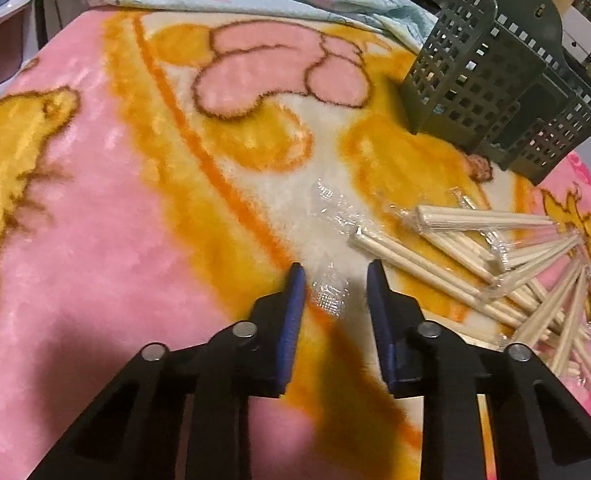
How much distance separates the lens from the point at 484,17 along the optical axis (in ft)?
0.395

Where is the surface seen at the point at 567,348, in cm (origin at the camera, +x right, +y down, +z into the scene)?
(18.0, 8.4, 13.4)

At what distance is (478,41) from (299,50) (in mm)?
144

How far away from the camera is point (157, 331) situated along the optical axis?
0.098m

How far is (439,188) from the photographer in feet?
0.586

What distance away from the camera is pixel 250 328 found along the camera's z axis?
3.33 inches

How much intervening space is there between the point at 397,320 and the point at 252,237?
0.070m

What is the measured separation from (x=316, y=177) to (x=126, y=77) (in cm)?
13.8

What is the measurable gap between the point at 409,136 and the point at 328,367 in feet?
0.545

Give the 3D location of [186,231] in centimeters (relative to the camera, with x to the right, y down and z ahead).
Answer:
(-4.5, -0.3, 11.9)

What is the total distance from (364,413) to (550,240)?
22.7 centimetres

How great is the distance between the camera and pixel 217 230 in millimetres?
124

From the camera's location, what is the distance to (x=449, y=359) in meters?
0.063

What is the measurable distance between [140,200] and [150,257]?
27 millimetres

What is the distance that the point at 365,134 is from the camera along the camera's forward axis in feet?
0.597

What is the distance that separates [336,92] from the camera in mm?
197

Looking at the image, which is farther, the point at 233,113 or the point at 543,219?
the point at 543,219

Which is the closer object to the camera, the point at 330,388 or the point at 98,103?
the point at 330,388

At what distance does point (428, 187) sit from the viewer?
0.577 feet

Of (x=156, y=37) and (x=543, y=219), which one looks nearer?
(x=156, y=37)

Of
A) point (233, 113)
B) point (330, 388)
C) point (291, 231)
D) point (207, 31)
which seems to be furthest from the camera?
point (207, 31)

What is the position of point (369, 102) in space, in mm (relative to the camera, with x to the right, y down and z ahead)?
(54, -102, 203)

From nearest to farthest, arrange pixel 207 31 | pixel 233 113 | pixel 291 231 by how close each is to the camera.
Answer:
pixel 291 231, pixel 233 113, pixel 207 31
